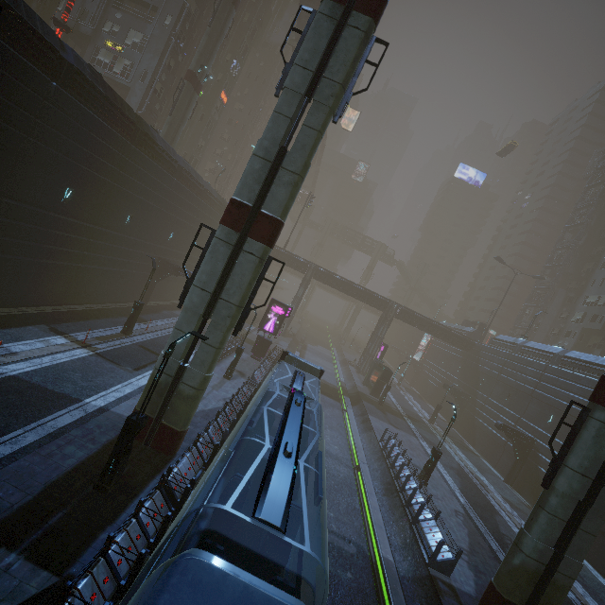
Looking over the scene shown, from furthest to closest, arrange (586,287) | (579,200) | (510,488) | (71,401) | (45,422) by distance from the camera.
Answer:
(579,200) → (586,287) → (510,488) → (71,401) → (45,422)

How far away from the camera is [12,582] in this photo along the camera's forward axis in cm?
644

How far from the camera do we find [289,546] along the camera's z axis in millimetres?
6000

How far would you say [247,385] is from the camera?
1922 centimetres

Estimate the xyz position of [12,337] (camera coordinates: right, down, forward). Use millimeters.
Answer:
(-14143, 1684, 14766)

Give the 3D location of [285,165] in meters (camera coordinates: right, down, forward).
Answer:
(-0.62, -5.08, 11.25)

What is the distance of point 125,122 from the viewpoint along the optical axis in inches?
767

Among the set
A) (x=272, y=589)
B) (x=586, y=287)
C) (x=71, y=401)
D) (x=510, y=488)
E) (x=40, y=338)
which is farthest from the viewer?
(x=586, y=287)

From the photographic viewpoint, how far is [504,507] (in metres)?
22.5

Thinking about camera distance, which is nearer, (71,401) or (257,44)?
(71,401)

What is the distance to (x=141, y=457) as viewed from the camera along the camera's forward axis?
11.3 metres

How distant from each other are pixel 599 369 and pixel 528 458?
392 inches

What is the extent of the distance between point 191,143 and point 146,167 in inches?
982

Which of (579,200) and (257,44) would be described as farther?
(579,200)

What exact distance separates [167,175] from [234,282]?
18.6 meters

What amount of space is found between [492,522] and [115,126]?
114 feet

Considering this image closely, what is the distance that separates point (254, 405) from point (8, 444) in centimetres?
768

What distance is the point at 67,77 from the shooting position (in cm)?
1505

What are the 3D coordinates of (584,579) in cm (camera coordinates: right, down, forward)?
(1662, 1628, 1781)

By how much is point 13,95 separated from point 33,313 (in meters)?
11.3

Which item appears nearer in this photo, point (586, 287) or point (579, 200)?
point (586, 287)

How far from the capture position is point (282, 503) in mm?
4914

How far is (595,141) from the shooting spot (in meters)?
70.1
